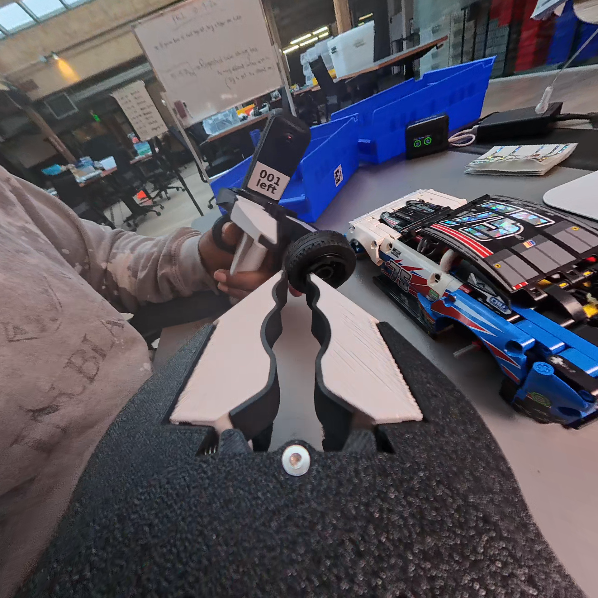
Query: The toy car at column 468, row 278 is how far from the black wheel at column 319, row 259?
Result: 108 mm
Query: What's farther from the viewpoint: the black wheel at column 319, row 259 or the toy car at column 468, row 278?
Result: the toy car
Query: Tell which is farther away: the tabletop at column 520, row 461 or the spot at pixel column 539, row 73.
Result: the spot at pixel column 539, row 73
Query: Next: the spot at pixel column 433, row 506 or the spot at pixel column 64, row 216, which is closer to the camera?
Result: the spot at pixel column 433, row 506
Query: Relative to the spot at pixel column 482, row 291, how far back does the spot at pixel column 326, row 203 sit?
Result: 311 mm
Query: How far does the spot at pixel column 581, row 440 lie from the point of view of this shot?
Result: 135 mm
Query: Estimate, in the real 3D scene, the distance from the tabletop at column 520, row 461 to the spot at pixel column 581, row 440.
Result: 34 mm
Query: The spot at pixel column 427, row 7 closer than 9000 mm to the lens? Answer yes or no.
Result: yes
